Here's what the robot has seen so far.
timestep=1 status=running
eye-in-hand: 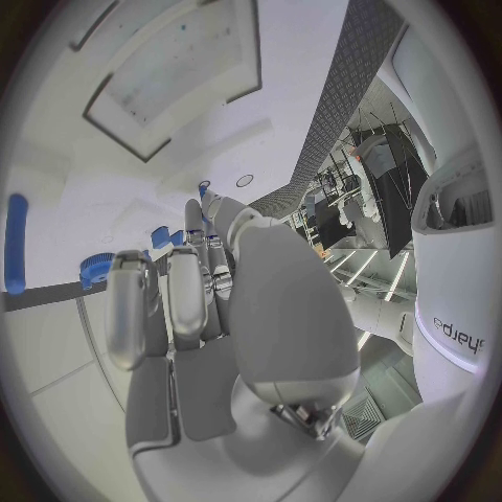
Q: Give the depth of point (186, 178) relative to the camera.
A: 11 centimeters
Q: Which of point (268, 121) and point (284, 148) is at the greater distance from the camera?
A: point (284, 148)
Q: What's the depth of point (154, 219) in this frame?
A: 14 centimeters
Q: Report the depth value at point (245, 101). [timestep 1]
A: 7 centimeters
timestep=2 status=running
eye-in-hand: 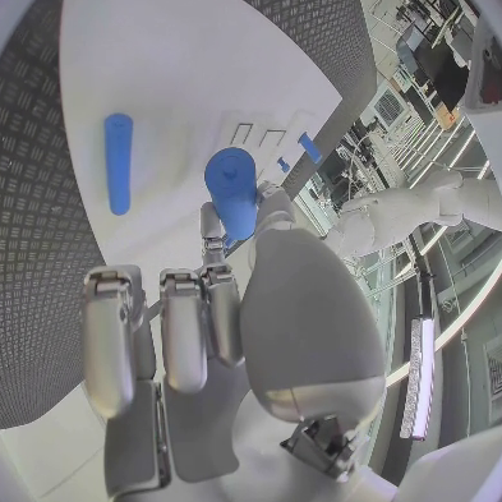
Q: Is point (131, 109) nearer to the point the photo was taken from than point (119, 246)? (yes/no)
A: yes
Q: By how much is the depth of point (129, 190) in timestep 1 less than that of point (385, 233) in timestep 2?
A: 23 centimeters
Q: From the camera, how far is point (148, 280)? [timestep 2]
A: 23 centimeters
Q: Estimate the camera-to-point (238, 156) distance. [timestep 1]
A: 12 centimeters
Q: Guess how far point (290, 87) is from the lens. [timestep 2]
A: 15 centimeters
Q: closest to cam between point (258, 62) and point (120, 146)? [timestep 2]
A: point (120, 146)
